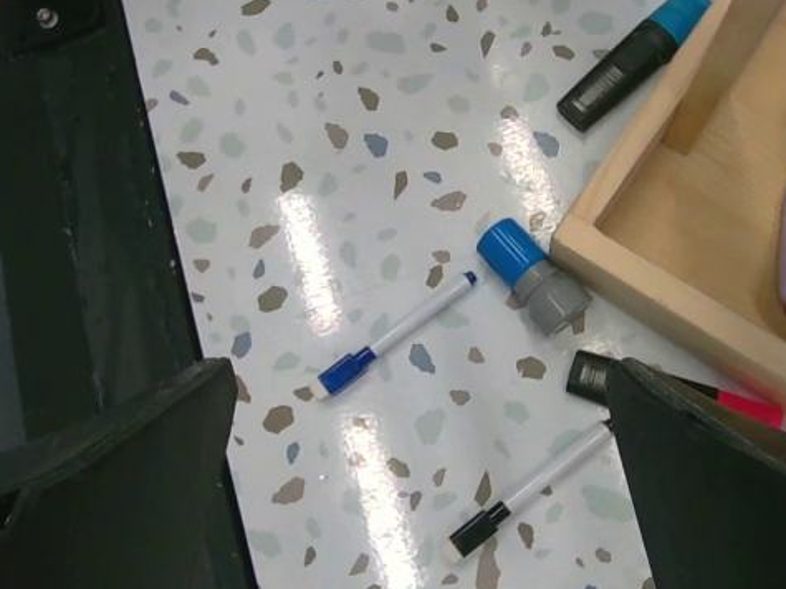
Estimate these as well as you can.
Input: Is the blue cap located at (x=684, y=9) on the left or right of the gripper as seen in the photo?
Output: right
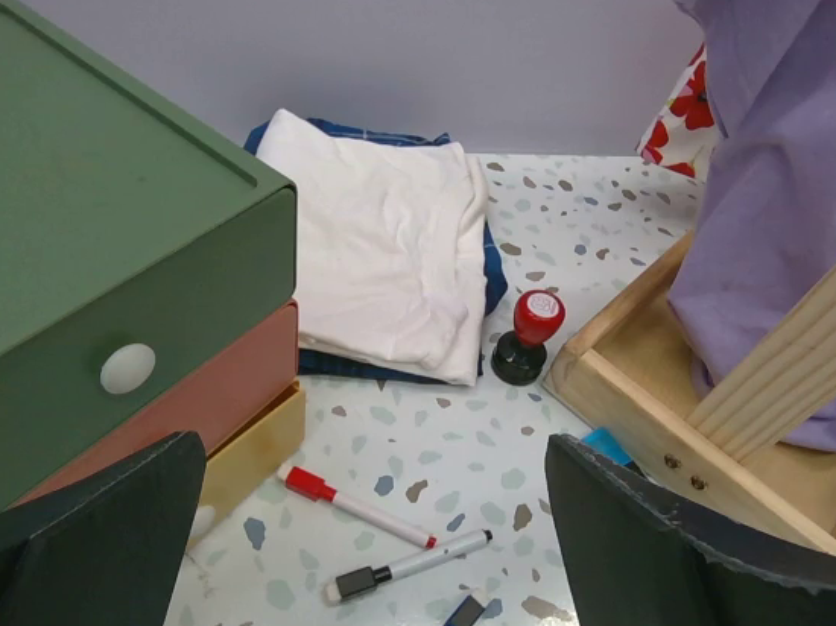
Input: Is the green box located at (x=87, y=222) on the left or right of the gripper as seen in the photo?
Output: left
